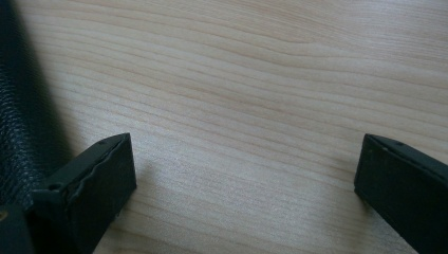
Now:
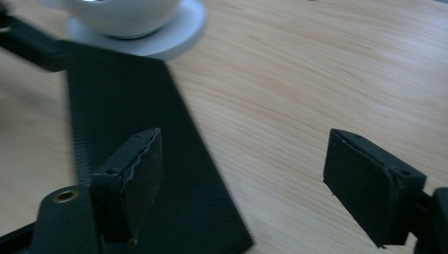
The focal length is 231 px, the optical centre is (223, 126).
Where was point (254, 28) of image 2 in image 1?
out of view
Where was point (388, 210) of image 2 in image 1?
on the gripper
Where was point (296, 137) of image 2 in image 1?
[222, 48]
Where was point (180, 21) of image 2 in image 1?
out of view
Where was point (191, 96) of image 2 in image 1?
[55, 18]
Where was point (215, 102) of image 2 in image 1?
[93, 20]
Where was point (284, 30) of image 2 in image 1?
out of view
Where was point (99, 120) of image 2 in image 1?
out of view
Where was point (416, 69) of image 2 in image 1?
out of view
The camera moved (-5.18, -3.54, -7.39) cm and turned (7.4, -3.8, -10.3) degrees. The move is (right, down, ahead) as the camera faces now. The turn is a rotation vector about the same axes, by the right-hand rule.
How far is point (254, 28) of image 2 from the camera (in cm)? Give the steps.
In image 1: out of view, so can't triangulate
Estimated depth ≈ 30.2 cm
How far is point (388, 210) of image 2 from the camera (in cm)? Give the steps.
In image 1: it moves with the camera, so can't triangulate
Estimated depth ≈ 6.3 cm
